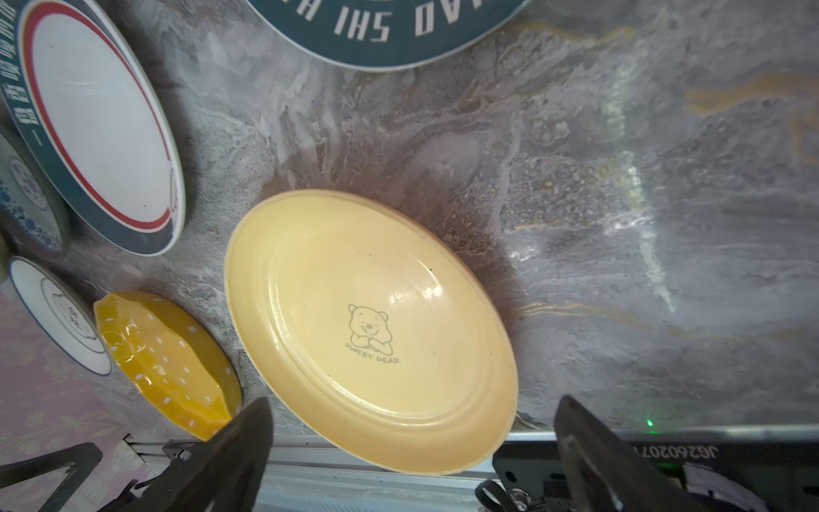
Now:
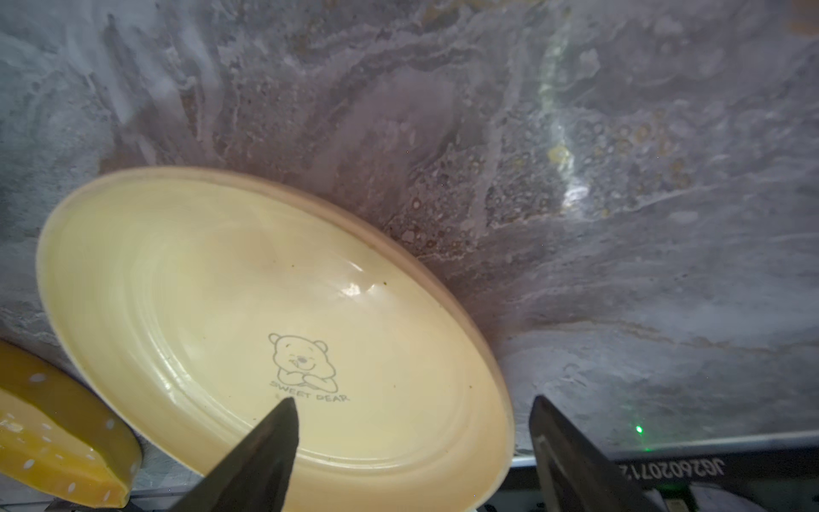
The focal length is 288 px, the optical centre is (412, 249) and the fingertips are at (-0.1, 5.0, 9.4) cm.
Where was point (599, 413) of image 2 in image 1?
[600, 391]
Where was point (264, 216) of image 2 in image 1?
[358, 220]
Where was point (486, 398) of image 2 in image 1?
[501, 364]
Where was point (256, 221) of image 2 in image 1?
[352, 223]
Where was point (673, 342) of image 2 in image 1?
[652, 329]
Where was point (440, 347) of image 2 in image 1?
[468, 320]
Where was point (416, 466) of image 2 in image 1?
[449, 426]
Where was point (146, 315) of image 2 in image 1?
[272, 287]
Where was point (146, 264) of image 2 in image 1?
[282, 249]
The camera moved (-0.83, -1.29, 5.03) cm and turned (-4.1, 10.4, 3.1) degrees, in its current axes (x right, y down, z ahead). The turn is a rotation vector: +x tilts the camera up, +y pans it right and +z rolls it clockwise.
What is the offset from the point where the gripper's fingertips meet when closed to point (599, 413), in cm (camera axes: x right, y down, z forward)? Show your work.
Match in image 1: (600, 391)
Lens distortion: small
Without the rotation = (600, 391) rotated by (4.1, -10.4, -3.1) degrees = (534, 347)
Parallax in y = 347 − 413 = -66 px
Pixels from centre = 347 − 249 = 98 px
Depth = (focal length × move down − pixels from centre × move ahead) ÷ parallax = (288 × (-1.29) − 98 × 5.03) ÷ (-66) = (-371.52 − 492.94) ÷ (-66) = -864.46 ÷ (-66) = 13.1 cm
Right of the camera ≈ 8.5 cm
Down from the camera ≈ 7.0 cm
From the fingertips = (right, down, depth) − fingertips = (8.5, 7.0, 13.1) − (-0.1, 5.0, 9.4) = (8.6, 2.0, 3.7) cm
Between the fingers? no
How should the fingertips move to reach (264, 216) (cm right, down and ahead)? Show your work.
Match in image 1: (358, 220)
Lens distortion: small
Without the rotation = (358, 220) rotated by (4.1, -10.4, -3.1) degrees = (298, 201)
Parallax in x = 298 − 264 = 34 px
Pixels from centre = 298 − 412 = -114 px
Depth = (focal length × move right − pixels from centre × move ahead) ÷ parallax = (288 × (-0.83) − (-114) × 5.03) ÷ 34 = (-239.04 − (-573.42)) ÷ 34 = 334.38 ÷ 34 = 9.8 cm
Right of the camera = (x − centre x) × depth ÷ focal length = (264 − 412) × 9.8 ÷ 288 = -5.0 cm
Down from the camera = (y − centre y) × depth ÷ focal length = (216 − 249) × 9.8 ÷ 288 = -1.1 cm
From the fingertips = (right, down, depth) − fingertips = (-5.0, -1.1, 9.8) − (-0.1, 5.0, 9.4) = (-4.9, -6.1, 0.4) cm
Between the fingers? no
